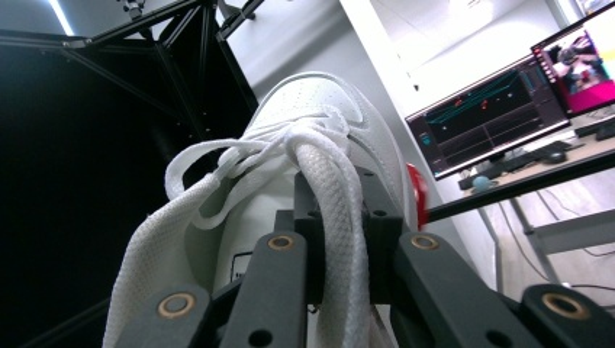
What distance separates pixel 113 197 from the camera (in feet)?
4.039

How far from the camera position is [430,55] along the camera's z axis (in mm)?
4039

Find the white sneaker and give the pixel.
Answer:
(305, 167)

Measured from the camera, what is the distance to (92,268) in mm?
1094

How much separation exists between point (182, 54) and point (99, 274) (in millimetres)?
1052

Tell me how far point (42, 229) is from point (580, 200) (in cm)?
225.9

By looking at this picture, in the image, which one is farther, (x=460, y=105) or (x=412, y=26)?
(x=412, y=26)

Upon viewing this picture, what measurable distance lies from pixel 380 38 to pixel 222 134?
104.5 centimetres

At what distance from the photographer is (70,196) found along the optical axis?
111.9 centimetres

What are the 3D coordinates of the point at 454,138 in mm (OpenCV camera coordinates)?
(723, -172, 1538)

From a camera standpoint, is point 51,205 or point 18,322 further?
point 51,205

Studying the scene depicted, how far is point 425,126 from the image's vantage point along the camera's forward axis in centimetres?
157.3

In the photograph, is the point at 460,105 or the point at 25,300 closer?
the point at 25,300

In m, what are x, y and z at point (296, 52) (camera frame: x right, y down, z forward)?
(-0.058, -0.679, 1.770)

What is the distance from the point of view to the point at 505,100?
1.438 meters

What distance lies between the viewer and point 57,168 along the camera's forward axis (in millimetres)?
1117

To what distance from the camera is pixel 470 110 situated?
1491mm

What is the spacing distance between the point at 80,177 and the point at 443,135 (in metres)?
1.577
